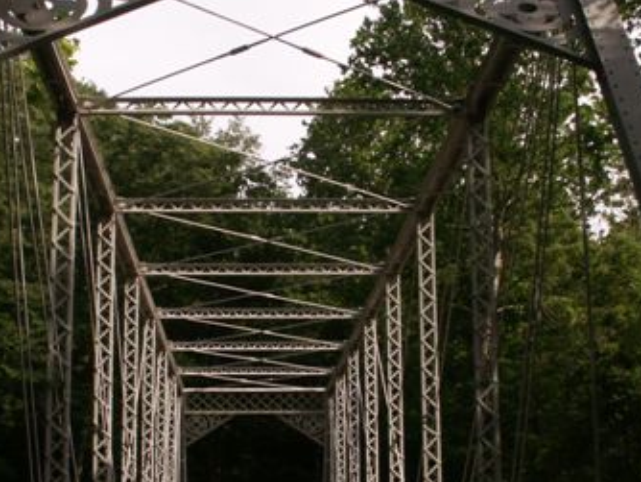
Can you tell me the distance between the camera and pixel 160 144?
151 ft

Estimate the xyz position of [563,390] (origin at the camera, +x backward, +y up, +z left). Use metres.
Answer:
(-23.33, -2.71, -4.38)

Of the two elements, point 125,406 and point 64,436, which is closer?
point 64,436

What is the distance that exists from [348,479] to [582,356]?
11204mm

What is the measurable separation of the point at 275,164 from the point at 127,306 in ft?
23.1

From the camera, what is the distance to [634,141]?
7.99 m

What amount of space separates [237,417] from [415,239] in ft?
112

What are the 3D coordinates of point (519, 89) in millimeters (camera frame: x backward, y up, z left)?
(-27011, 3126, -4103)

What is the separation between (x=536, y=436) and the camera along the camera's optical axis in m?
23.8

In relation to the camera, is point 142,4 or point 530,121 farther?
point 530,121

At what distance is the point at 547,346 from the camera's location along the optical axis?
79.4 feet

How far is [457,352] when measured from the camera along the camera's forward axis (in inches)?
1326

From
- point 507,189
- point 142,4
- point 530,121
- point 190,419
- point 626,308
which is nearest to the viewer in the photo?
point 142,4

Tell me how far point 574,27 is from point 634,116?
5.37 ft

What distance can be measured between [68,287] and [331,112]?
11.6 feet

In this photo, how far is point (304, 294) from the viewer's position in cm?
4281

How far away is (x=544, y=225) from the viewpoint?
1173 cm

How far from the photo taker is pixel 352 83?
2777 centimetres

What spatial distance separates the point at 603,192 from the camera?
27.4m

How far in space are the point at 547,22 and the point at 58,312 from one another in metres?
6.84

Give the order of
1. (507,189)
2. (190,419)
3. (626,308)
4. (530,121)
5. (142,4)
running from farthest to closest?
(190,419)
(507,189)
(626,308)
(530,121)
(142,4)

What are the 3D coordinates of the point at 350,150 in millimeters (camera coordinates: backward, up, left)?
(-32250, 2235, -734)

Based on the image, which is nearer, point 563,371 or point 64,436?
point 64,436
